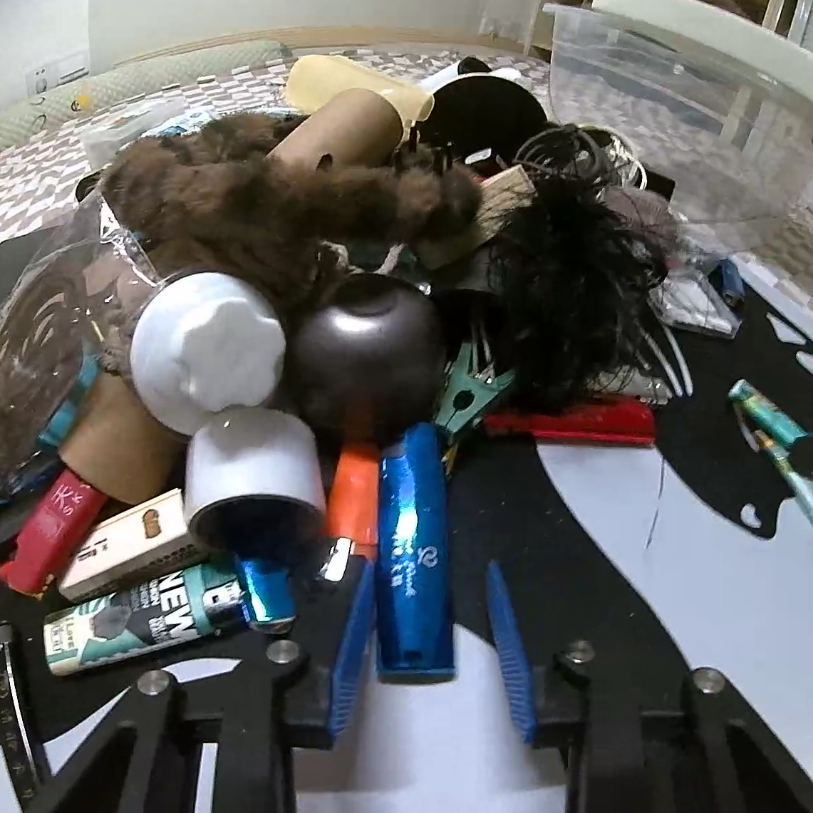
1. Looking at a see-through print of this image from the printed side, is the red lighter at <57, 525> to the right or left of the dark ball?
left
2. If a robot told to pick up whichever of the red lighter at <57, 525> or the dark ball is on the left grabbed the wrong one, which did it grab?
the dark ball
